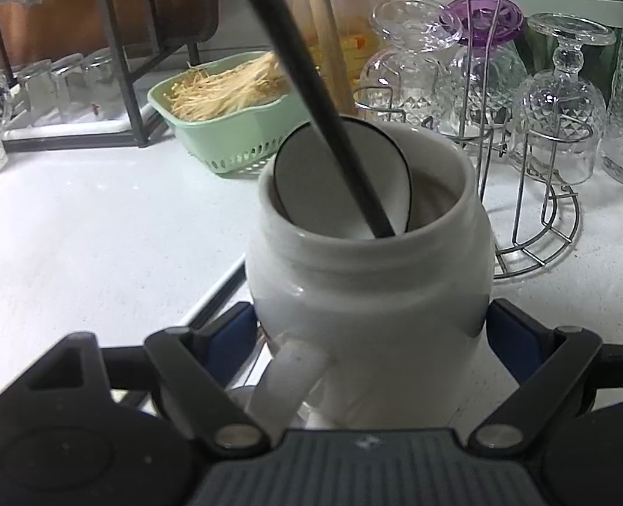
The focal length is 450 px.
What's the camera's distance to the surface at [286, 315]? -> About 106 mm from the camera.
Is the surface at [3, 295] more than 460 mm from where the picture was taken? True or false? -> False.
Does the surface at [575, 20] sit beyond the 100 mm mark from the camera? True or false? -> True.
